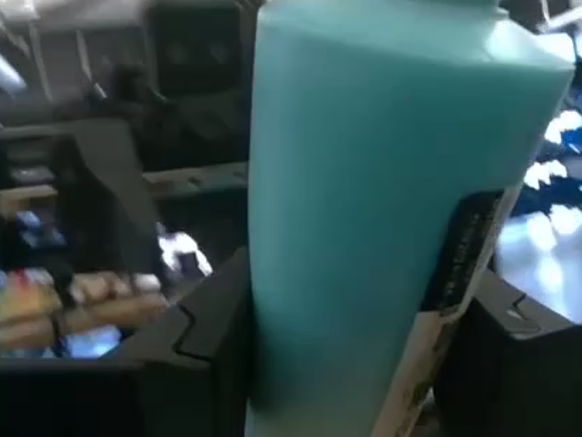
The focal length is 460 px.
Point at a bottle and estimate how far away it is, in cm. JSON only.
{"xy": [408, 85], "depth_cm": 5.8}
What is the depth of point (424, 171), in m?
0.063
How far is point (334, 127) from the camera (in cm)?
6.3
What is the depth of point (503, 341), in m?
0.063
